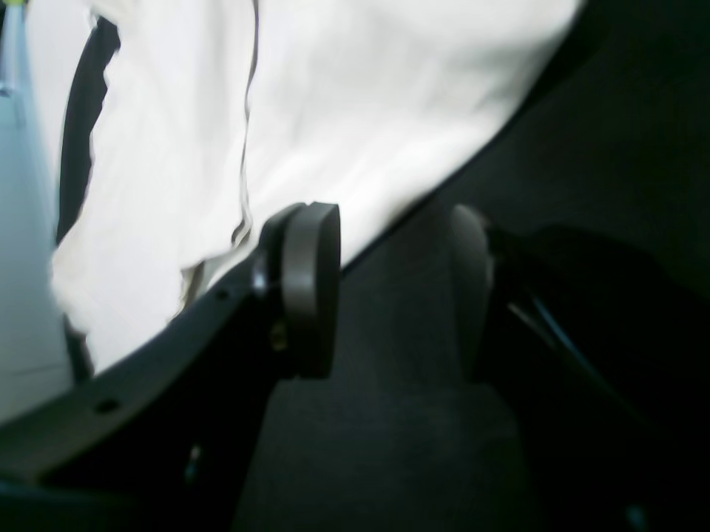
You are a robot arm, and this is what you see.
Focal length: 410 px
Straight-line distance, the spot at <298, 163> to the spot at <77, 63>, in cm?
51.8 centimeters.
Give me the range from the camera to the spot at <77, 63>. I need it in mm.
569 millimeters.
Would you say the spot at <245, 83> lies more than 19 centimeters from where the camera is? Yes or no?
Yes.
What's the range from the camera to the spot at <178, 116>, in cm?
34.7 centimeters.
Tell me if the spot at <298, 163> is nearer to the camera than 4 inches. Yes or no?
No.
